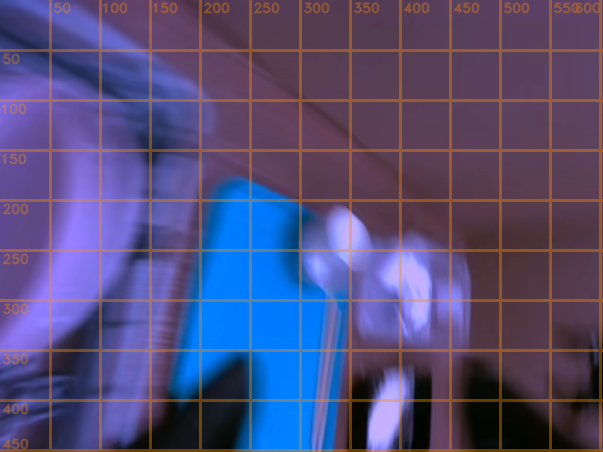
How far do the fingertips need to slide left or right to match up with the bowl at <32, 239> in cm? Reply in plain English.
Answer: Best guess: 19.6cm to the left.
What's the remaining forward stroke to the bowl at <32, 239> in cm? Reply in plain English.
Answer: The bowl at <32, 239>: 14.4cm.
